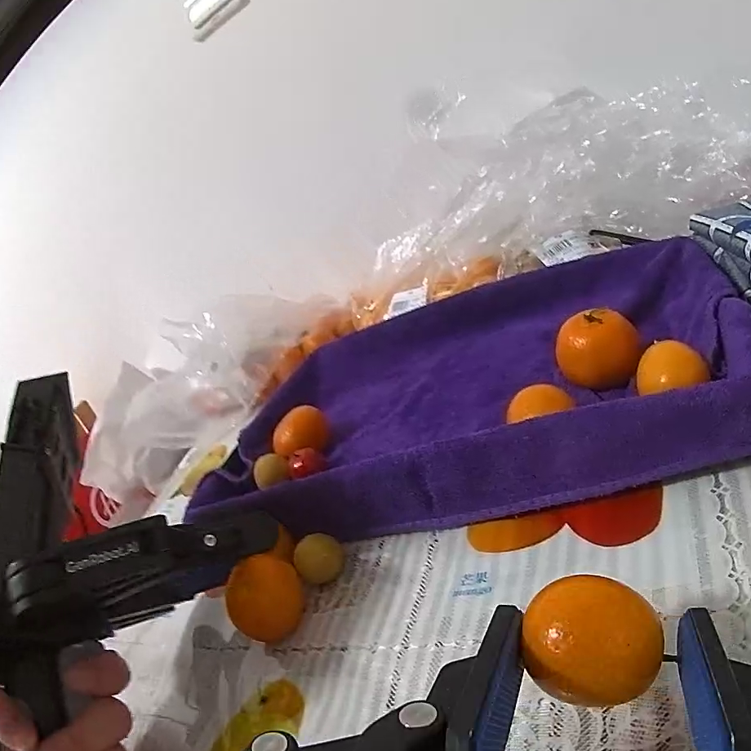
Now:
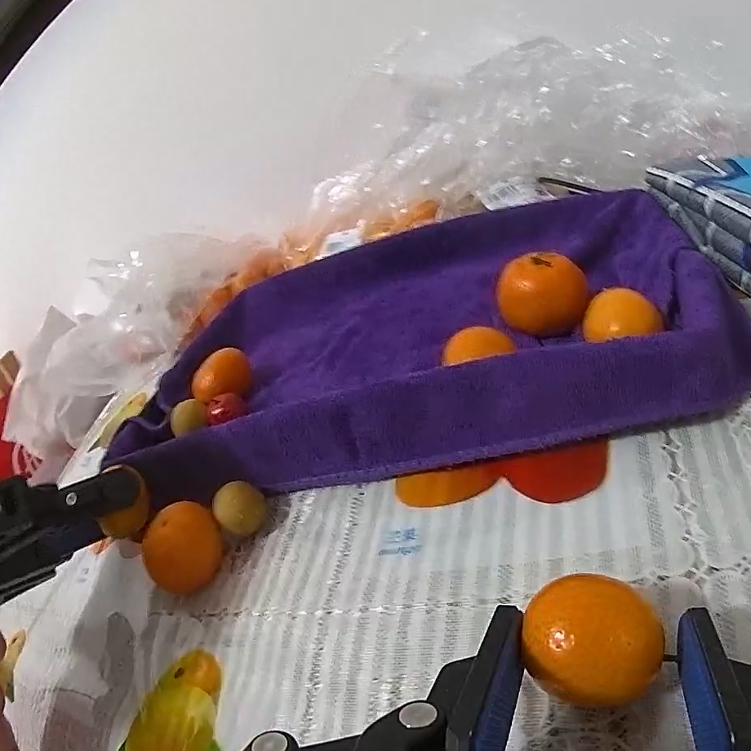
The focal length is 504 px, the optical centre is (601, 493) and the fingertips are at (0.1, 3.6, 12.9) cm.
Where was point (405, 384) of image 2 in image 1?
[473, 441]
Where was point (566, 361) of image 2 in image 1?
[619, 414]
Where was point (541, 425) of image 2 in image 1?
[599, 474]
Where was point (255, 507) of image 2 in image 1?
[335, 554]
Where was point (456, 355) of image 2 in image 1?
[520, 412]
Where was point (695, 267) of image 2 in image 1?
[736, 315]
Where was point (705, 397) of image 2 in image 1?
[750, 441]
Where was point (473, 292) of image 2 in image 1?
[534, 348]
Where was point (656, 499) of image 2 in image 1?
[706, 539]
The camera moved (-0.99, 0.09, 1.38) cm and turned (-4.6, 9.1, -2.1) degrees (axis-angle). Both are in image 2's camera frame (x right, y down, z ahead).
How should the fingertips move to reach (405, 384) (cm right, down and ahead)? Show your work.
Match in image 1: (473, 441)
Lens distortion: too large to triangulate
Estimated depth ≈ 16.4 cm
Right of the camera ≈ -6.9 cm
Down from the camera ≈ -3.8 cm
From the fingertips = (right, down, depth) - fingertips = (-6.9, -3.8, 16.4) - (0.1, 3.6, 12.9) = (-7.0, -7.4, 3.5) cm
Between the fingers? no
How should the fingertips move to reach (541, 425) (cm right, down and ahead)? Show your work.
Match in image 1: (599, 474)
Lens distortion: small
With the camera's turn undone = (599, 474) rotated by (4.6, -9.1, 2.1) degrees = (519, 431)
Shift in x = 519 - 541 = -22 px
Pixels from centre = 519 - 601 = -82 px
Depth = (focal length × move right - pixels from centre × move ahead) / shift = (504 × (-0.99) - (-82) × 1.38) / (-22) = (-498.96 - (-113.16)) / (-22) = -385.8 / (-22) = 17.5 cm
Right of the camera = (x - centre x) × depth / focal length = (541 - 601) × 17.5 / 504 = -2.1 cm
Down from the camera = (y - centre y) × depth / focal length = (425 - 493) × 17.5 / 504 = -2.4 cm
From the fingertips = (right, down, depth) - fingertips = (-2.1, -2.4, 17.5) - (0.1, 3.6, 12.9) = (-2.2, -6.0, 4.6) cm
Between the fingers? no
